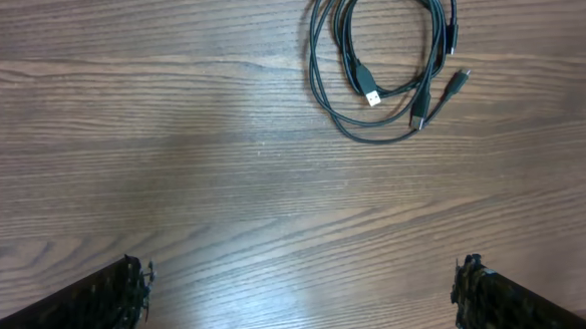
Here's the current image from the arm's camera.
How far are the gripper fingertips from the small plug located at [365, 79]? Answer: about 25.7 centimetres
